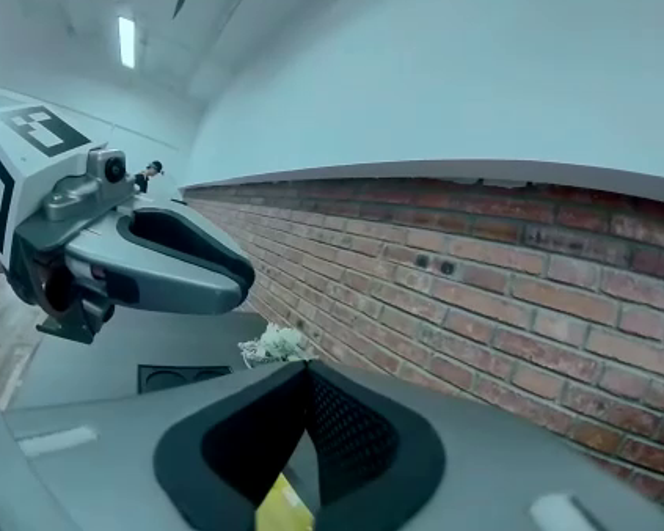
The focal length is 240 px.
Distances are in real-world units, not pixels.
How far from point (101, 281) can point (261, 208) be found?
1349 millimetres

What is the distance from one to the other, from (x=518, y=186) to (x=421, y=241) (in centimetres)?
28.7

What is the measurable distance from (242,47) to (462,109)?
2965mm

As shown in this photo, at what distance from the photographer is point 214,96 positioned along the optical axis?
3151 millimetres

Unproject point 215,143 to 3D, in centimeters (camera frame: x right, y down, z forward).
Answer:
(-118.9, -125.6, 210.4)

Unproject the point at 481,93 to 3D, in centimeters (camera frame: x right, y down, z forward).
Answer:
(35.8, -39.2, 43.3)

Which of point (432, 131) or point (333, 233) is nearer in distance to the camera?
point (432, 131)

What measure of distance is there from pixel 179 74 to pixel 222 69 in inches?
35.14

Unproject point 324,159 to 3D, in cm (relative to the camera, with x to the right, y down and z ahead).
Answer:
(-2.4, -37.4, 79.2)

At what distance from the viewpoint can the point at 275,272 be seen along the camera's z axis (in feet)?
3.699

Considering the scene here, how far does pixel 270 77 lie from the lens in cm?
141.3

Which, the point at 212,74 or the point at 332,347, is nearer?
the point at 332,347

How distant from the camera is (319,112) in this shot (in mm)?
875

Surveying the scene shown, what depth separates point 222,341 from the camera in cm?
75.1

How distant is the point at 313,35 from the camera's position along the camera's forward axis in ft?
3.593

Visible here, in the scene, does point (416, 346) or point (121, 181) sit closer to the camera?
point (121, 181)

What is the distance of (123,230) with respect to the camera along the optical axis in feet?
0.354

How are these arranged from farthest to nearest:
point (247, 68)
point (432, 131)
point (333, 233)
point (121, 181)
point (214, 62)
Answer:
1. point (214, 62)
2. point (247, 68)
3. point (333, 233)
4. point (432, 131)
5. point (121, 181)

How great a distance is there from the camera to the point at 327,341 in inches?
32.40

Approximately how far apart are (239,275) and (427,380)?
594 mm

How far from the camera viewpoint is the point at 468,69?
45.6cm

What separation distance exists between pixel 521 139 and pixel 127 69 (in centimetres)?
547.5

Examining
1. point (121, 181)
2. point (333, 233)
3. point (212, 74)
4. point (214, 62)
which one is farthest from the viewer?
point (212, 74)
